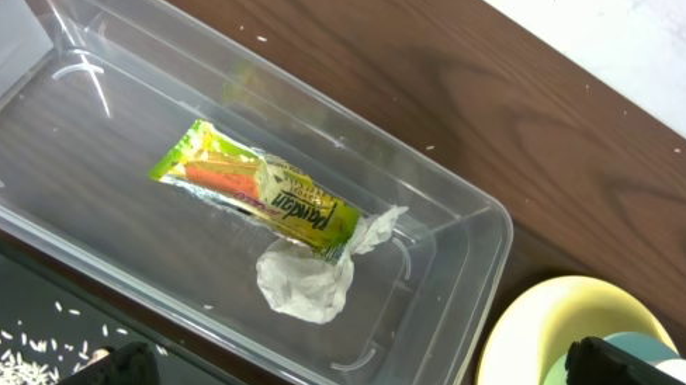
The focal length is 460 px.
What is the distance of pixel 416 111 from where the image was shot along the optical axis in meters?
0.384

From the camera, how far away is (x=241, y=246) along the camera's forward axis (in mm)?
315

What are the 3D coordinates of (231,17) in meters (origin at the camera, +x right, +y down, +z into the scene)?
(-0.089, -0.140, 0.372)

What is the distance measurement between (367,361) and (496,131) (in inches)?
8.85

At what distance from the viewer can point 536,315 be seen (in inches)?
13.28

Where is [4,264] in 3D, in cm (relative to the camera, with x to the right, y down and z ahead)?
(-20.5, 4.4, 28.1)

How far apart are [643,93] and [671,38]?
6.7 centimetres

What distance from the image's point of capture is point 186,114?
1.097ft

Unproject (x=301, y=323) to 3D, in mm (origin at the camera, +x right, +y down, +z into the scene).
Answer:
(-28, 89, 308)

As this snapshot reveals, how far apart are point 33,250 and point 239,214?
0.127 metres

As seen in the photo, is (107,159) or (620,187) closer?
(107,159)

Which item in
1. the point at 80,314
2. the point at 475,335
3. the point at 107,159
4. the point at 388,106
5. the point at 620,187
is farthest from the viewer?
the point at 620,187

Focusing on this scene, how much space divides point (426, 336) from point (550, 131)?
0.806 ft

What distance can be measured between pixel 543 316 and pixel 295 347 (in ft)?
0.615

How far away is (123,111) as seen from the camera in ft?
1.068

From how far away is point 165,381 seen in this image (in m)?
0.281

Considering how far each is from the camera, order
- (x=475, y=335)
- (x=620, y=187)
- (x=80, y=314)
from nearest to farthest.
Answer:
1. (x=475, y=335)
2. (x=80, y=314)
3. (x=620, y=187)

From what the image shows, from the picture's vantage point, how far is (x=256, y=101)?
0.938 ft

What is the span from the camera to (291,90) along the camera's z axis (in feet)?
0.829

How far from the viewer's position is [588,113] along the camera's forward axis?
16.82 inches

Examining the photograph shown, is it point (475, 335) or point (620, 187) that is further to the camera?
point (620, 187)

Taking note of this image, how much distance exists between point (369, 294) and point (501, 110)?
20.8 centimetres

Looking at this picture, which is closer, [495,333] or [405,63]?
[495,333]
